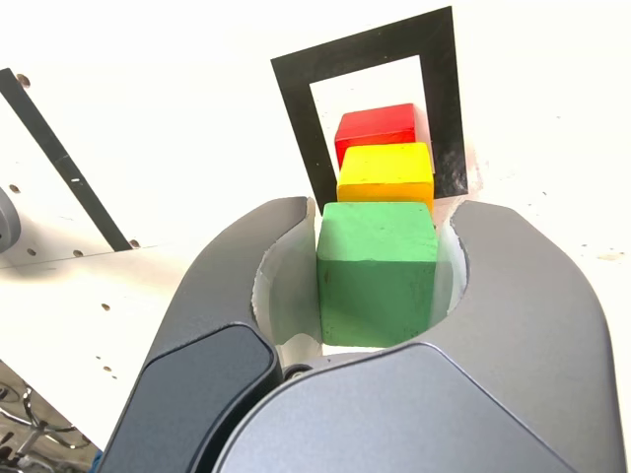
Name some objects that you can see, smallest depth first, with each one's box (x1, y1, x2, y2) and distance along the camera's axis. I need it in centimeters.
1. yellow cube: [337, 143, 434, 212], 16.4 cm
2. red cube: [335, 103, 416, 169], 19.3 cm

